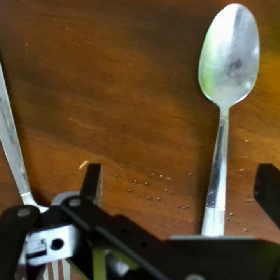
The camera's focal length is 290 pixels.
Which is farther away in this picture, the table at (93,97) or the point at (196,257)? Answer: The table at (93,97)
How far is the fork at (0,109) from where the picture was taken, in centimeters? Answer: 17.6 cm
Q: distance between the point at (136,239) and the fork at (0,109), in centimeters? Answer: 13.4 cm
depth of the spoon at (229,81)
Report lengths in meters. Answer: 0.165 m
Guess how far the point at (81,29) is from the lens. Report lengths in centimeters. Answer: 17.7 cm
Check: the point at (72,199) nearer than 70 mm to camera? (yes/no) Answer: No
